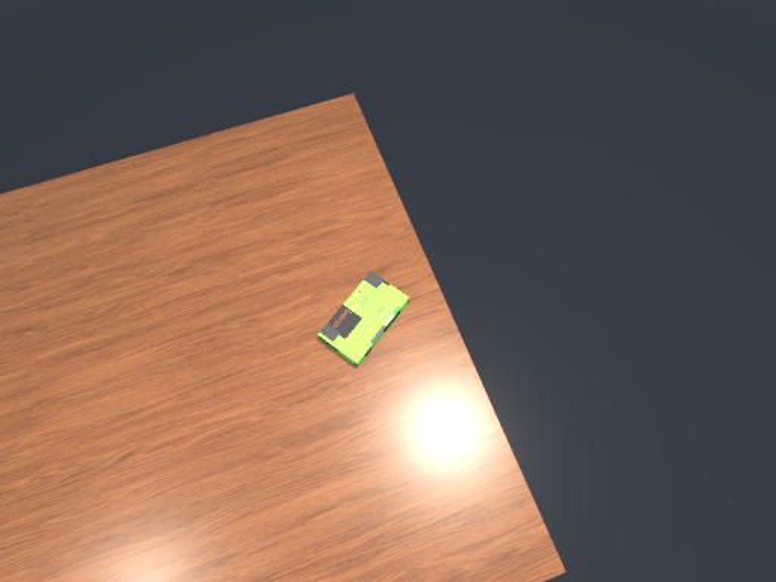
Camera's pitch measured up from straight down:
24 degrees
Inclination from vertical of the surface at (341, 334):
90 degrees
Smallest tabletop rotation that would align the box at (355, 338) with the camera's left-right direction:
53 degrees
